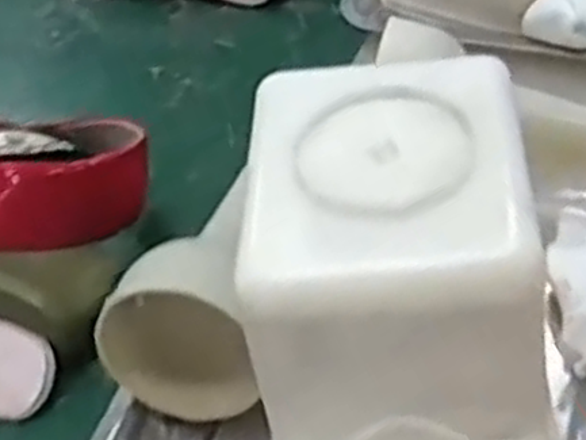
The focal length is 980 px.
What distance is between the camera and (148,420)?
0.557 metres

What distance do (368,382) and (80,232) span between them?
1.091ft

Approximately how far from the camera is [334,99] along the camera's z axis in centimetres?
47.5

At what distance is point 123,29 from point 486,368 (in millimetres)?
622

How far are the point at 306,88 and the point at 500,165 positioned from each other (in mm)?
110

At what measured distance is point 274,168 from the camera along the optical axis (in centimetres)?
44.8

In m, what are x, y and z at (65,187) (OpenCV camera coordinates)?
(-0.157, -0.024, 0.699)

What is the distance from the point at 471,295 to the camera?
40.9 cm

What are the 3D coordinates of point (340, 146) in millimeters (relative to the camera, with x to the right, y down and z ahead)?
(22, -34, 451)

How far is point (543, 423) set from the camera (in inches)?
18.31

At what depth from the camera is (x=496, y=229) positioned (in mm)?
411

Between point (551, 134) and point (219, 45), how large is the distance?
36.4cm

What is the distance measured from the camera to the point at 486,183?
0.424 meters

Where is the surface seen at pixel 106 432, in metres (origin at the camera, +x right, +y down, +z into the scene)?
(-0.097, 0.110, 0.541)

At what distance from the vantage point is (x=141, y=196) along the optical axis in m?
0.708

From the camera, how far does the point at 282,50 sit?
86.3 cm

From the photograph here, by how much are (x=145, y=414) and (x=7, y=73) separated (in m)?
0.476
